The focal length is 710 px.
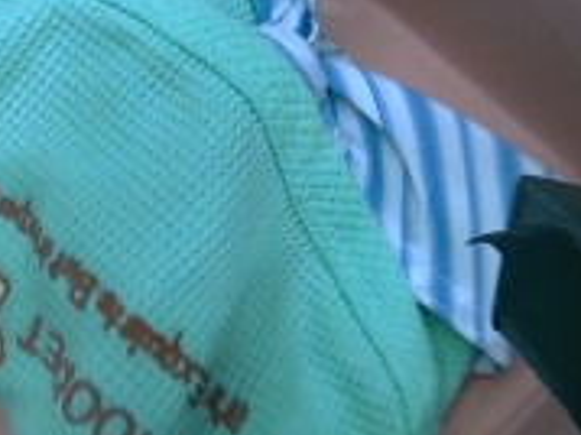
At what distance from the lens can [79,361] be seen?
14.2 cm

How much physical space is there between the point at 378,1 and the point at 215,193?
0.290 ft

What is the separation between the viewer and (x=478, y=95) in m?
0.20

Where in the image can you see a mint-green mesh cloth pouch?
[154, 261]

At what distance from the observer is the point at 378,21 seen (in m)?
0.20

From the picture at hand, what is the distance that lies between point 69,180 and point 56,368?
1.59 inches

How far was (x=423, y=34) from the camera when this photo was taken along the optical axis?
0.20 metres

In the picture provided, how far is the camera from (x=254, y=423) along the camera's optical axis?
0.488ft

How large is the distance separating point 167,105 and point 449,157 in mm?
71

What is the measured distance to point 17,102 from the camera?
0.497 ft

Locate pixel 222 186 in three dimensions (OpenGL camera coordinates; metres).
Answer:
(-0.015, 0.006, -0.147)

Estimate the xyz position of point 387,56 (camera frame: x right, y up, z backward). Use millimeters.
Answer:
(26, 44, -199)

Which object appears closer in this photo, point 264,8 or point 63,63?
point 63,63

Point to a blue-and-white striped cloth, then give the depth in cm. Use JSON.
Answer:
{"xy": [413, 147], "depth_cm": 17.5}

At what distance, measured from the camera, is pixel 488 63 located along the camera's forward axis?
19.4cm

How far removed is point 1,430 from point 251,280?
0.08 m

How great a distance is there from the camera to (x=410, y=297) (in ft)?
0.53

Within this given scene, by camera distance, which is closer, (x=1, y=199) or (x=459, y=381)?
(x=1, y=199)
